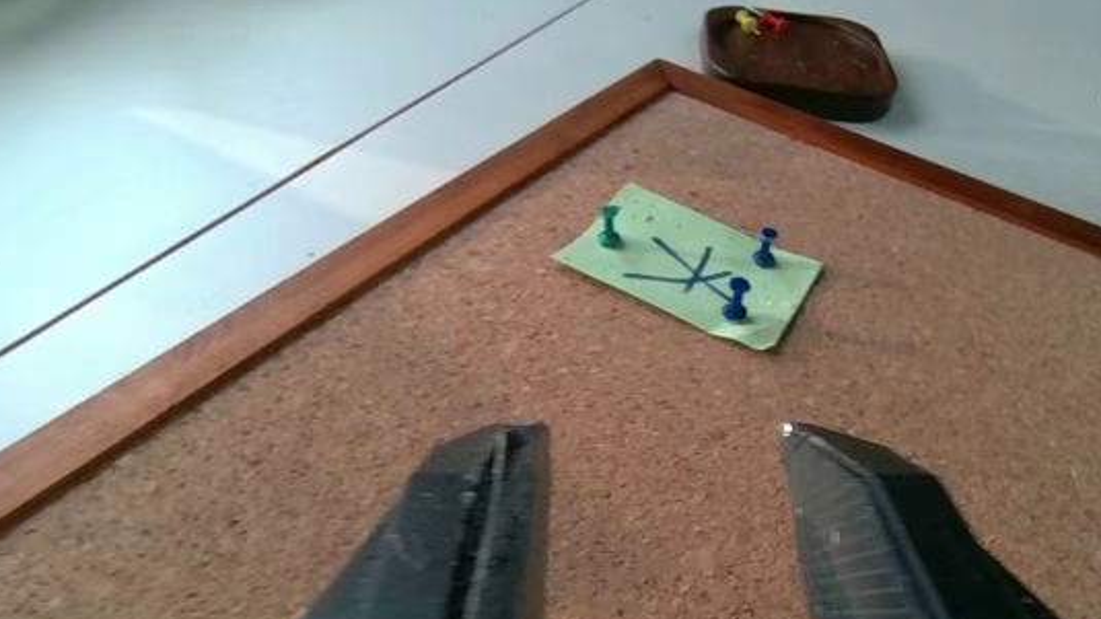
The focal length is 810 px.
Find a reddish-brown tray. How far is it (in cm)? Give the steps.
Location: (824, 95)
Endpoints: (702, 49), (895, 77)
Apparent size = sqrt((895 - 702)^2 + (77 - 49)^2) = 195 px
Physical size ≈ 8.9 cm
Distance from the camera = focal length * physical size / apparent size = 810 * 8.9 / 195 = 37.0 cm
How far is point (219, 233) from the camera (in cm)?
27.8
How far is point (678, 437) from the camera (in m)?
0.21
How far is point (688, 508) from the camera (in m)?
0.20
